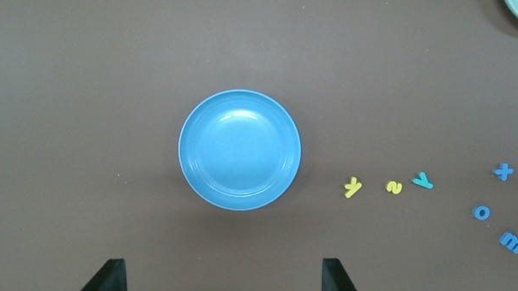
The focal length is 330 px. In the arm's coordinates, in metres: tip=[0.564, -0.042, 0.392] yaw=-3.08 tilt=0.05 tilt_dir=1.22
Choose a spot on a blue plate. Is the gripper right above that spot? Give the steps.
Blue plate: pixel (238, 141)
Spot straight below the gripper: (245, 145)
Error right in the image ≈ -0.011 m
Error up in the image ≈ 0.008 m
Image right, in the arm's axes = (cos(yaw), sin(yaw)) = (cos(-3.08), sin(-3.08)) = (-0.998, -0.062)
Image up, in the arm's axes = (-sin(yaw), cos(yaw)) = (0.062, -0.998)
Move = error right · image right + error up · image up = -0.011 · (-0.998, -0.062) + 0.008 · (0.062, -0.998) = (0.011, -0.007) m
New position = tip + move = (0.564, -0.042) + (0.011, -0.007) = (0.575, -0.049) m
Distance to move = √(0.011² + (-0.007)²) = 0.013 m
Lined up (within 0.02 m)? 0.013 < 0.02, so yes
